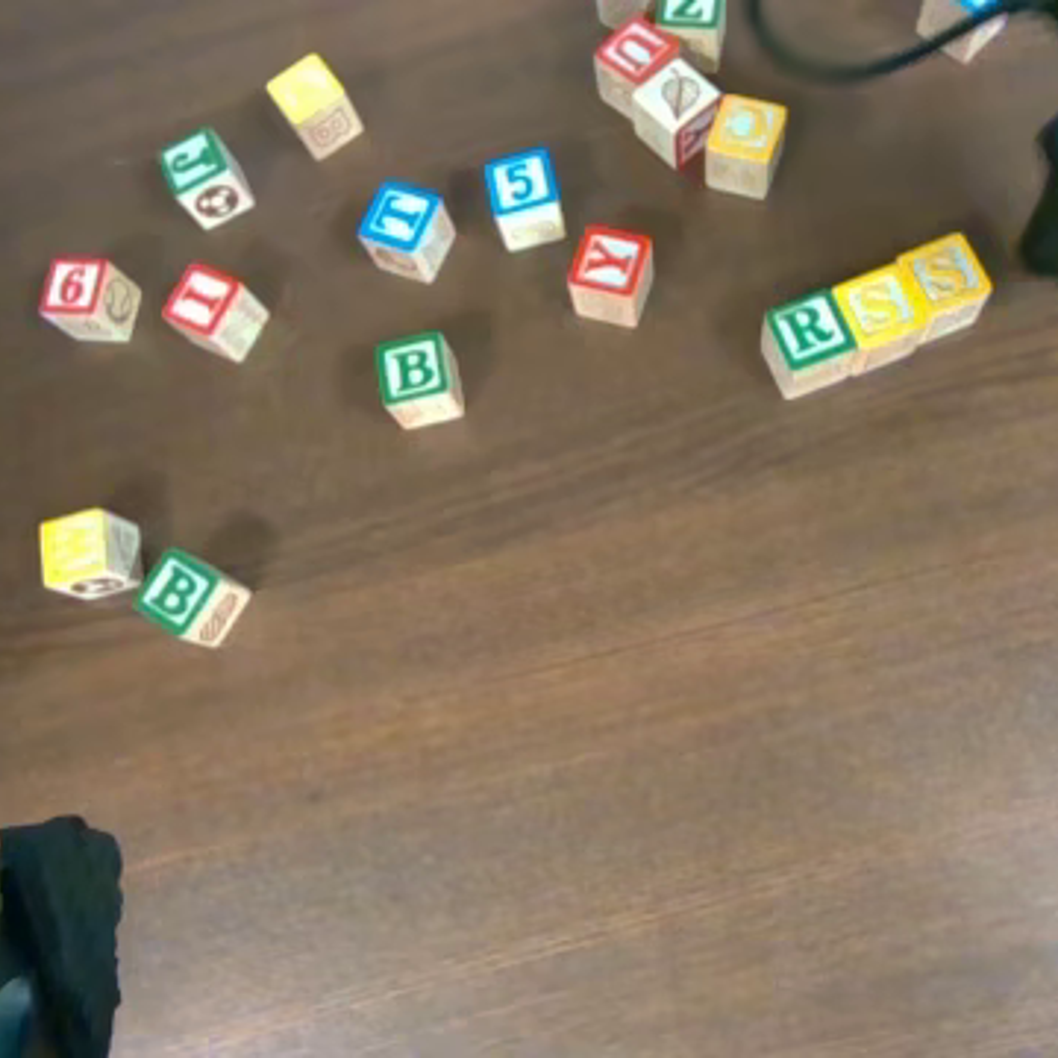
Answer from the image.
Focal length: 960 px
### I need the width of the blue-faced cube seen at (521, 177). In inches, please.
1.3 in

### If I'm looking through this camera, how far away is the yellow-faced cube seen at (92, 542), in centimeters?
41.5 cm

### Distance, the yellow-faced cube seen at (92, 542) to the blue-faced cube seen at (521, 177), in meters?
0.250 m

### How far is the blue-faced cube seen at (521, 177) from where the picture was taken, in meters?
0.435 m

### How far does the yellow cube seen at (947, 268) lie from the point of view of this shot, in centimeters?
39.7 cm

